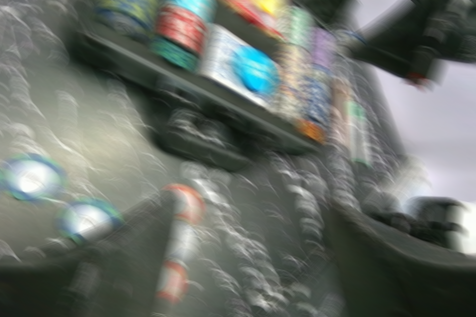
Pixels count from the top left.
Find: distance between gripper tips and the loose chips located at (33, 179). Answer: My estimate: 8.0 inches.
